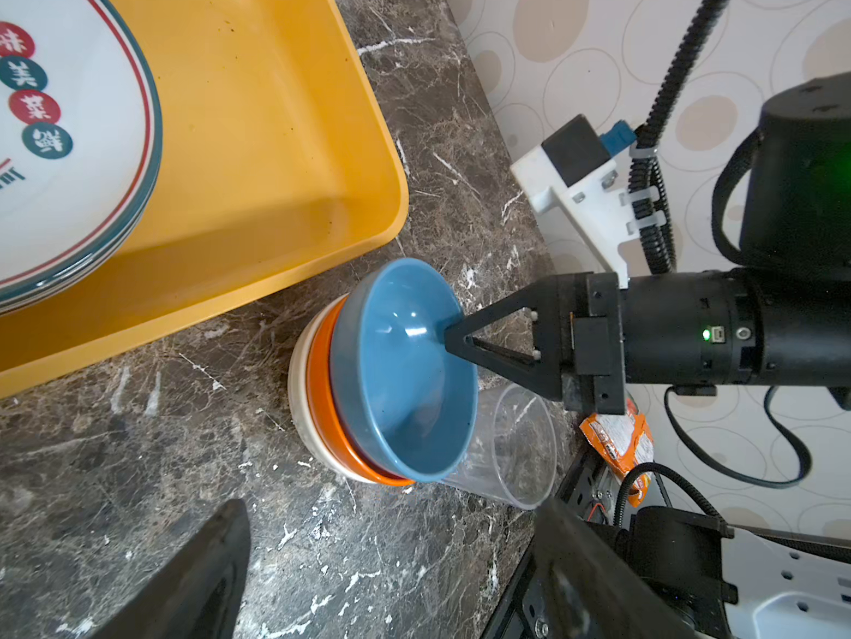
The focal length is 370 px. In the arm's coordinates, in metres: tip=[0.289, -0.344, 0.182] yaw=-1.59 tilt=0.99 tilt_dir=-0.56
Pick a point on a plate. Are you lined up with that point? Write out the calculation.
Plate: at (17, 110)
Going straight down, the gripper lands at: (213, 481)
Offset right in the picture ≈ -0.121 m
Offset up in the picture ≈ 0.162 m
Picture right, in the arm's axes = (cos(yaw), sin(yaw)) = (cos(-1.59), sin(-1.59)) = (-0.019, -1.000)
Picture up, in the arm's axes = (-sin(yaw), cos(yaw)) = (1.000, -0.019)
Move = offset right × picture right + offset up × picture up = -0.121 × (-0.019, -1.000) + 0.162 × (1.000, -0.019) = (0.164, 0.118) m
Goal = tip + move = (0.289, -0.344) + (0.164, 0.118) = (0.453, -0.226) m
Length of the move = √(0.164² + 0.118²) = 0.202 m
Lined up (within 0.02 m)? 0.202 ≥ 0.02, so no
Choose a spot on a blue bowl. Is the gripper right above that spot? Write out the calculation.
Blue bowl: at (402, 387)
Going straight down, the gripper lands at: (213, 481)
Offset right in the picture ≈ 0.092 m
Offset up in the picture ≈ 0.052 m
Picture right, in the arm's axes = (cos(yaw), sin(yaw)) = (cos(-1.59), sin(-1.59)) = (-0.019, -1.000)
Picture up, in the arm's axes = (-sin(yaw), cos(yaw)) = (1.000, -0.019)
Move = offset right × picture right + offset up × picture up = 0.092 × (-0.019, -1.000) + 0.052 × (1.000, -0.019) = (0.050, -0.093) m
Goal = tip + move = (0.289, -0.344) + (0.050, -0.093) = (0.339, -0.437) m
Length of the move = √(0.050² + (-0.093)²) = 0.106 m
Lined up (within 0.02 m)? 0.106 ≥ 0.02, so no
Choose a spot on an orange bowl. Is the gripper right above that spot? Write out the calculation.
Orange bowl: at (318, 378)
Going straight down, the gripper lands at: (213, 481)
Offset right in the picture ≈ 0.025 m
Offset up in the picture ≈ 0.049 m
Picture right, in the arm's axes = (cos(yaw), sin(yaw)) = (cos(-1.59), sin(-1.59)) = (-0.019, -1.000)
Picture up, in the arm's axes = (-sin(yaw), cos(yaw)) = (1.000, -0.019)
Move = offset right × picture right + offset up × picture up = 0.025 × (-0.019, -1.000) + 0.049 × (1.000, -0.019) = (0.049, -0.026) m
Goal = tip + move = (0.289, -0.344) + (0.049, -0.026) = (0.338, -0.370) m
Length of the move = √(0.049² + (-0.026)²) = 0.055 m
Lined up (within 0.02 m)? 0.055 ≥ 0.02, so no
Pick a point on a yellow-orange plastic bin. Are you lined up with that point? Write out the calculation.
Yellow-orange plastic bin: at (282, 191)
Going straight down, the gripper lands at: (213, 481)
Offset right in the picture ≈ 0.020 m
Offset up in the picture ≈ 0.195 m
Picture right, in the arm's axes = (cos(yaw), sin(yaw)) = (cos(-1.59), sin(-1.59)) = (-0.019, -1.000)
Picture up, in the arm's axes = (-sin(yaw), cos(yaw)) = (1.000, -0.019)
Move = offset right × picture right + offset up × picture up = 0.020 × (-0.019, -1.000) + 0.195 × (1.000, -0.019) = (0.195, -0.024) m
Goal = tip + move = (0.289, -0.344) + (0.195, -0.024) = (0.484, -0.368) m
Length of the move = √(0.195² + (-0.024)²) = 0.196 m
Lined up (within 0.02 m)? 0.196 ≥ 0.02, so no
